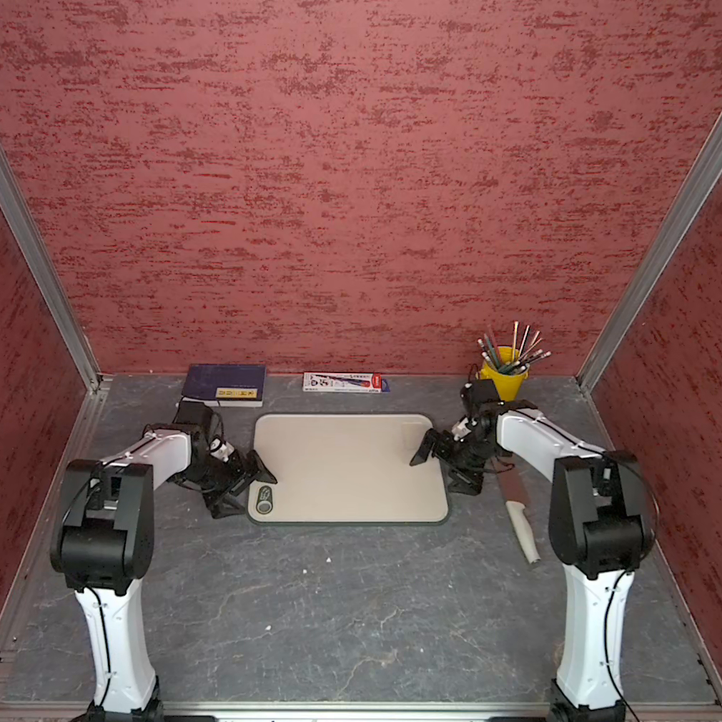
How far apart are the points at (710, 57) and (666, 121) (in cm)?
8.9
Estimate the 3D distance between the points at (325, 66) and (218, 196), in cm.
27.6
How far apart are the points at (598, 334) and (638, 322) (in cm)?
9.2
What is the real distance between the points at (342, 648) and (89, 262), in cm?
87.0
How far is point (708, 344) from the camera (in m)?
0.893
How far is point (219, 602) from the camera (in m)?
0.892
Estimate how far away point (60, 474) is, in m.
1.118
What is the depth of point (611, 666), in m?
0.637
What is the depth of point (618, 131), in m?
0.841
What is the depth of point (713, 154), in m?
0.849
